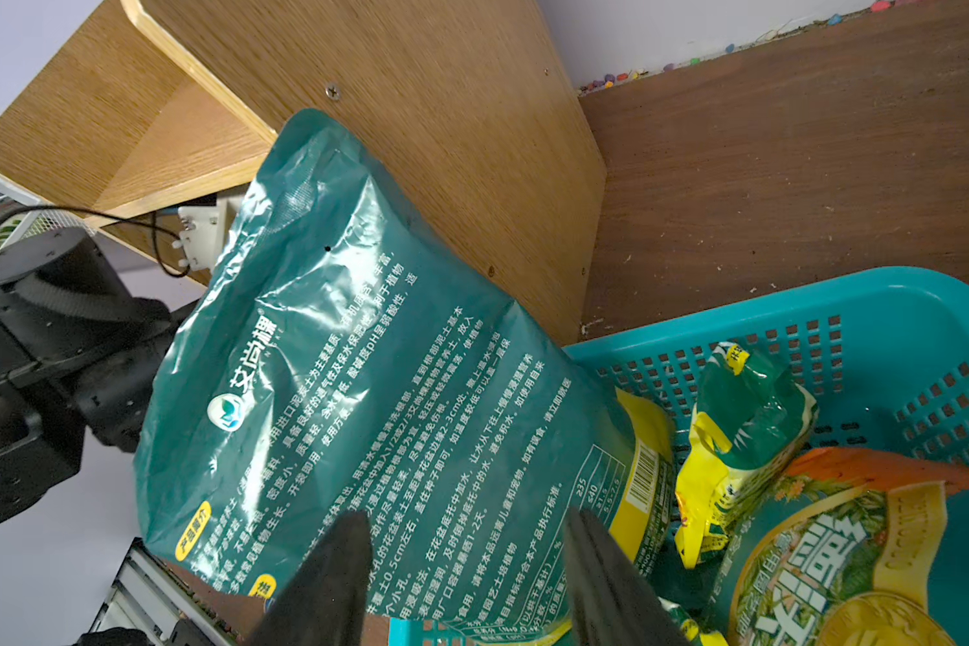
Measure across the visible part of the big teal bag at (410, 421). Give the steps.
True size ≈ 29.2 cm
Edges: (194, 314), (660, 545)
Apparent size = sqrt((660 - 194)^2 + (545 - 314)^2) = 520 px
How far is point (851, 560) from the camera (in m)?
0.167
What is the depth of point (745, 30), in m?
0.511
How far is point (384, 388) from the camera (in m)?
0.207
